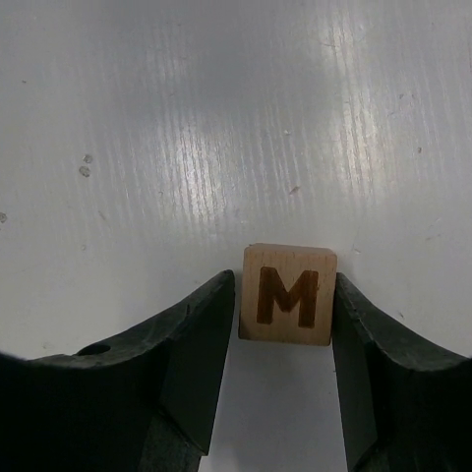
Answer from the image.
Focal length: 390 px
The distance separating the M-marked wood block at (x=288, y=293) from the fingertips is 2.7 centimetres.
